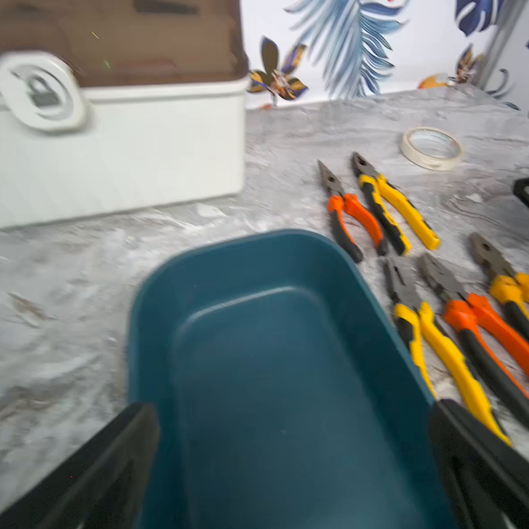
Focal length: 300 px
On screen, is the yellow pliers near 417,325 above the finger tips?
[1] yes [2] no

1

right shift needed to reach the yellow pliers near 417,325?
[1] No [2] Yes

2

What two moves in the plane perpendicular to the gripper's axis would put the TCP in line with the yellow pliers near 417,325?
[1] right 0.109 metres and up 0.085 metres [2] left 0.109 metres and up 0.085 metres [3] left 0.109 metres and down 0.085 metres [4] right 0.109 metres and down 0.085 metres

4

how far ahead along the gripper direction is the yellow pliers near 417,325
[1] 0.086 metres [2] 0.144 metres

2

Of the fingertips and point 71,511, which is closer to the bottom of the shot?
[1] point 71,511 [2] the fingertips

1

